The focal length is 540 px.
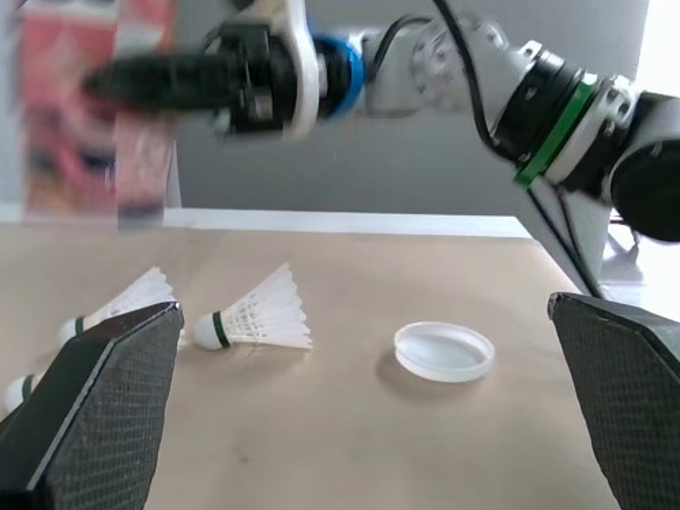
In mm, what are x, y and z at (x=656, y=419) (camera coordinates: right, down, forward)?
(42, 22, 70)

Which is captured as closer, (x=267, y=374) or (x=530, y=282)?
(x=267, y=374)

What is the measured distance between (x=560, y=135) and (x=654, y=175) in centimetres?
5.9

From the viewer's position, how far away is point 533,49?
0.334m

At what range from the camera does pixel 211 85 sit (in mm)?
291

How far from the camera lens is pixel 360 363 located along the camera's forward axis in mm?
356

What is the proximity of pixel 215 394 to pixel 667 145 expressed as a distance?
28.5 centimetres

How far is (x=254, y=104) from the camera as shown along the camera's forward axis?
1.029 feet

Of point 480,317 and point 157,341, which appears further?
point 480,317

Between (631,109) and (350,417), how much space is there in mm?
239

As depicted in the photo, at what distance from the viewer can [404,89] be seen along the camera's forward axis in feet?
1.183

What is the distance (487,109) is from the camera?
33.7 centimetres

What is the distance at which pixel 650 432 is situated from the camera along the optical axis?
7.1 cm

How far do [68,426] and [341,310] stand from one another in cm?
36.8

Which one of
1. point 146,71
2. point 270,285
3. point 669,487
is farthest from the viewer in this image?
point 270,285

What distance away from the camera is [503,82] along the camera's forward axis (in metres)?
0.328

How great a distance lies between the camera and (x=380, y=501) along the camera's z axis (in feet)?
0.806

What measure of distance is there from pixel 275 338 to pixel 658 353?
305mm

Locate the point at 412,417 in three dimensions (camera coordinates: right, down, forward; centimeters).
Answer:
(4.1, 9.3, 30.4)

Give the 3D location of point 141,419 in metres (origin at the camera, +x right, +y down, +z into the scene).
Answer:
(-0.029, 0.024, 0.078)

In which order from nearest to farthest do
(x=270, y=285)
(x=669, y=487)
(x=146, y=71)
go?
1. (x=669, y=487)
2. (x=146, y=71)
3. (x=270, y=285)

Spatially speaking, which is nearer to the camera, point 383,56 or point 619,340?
point 619,340

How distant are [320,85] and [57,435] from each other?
0.301 metres
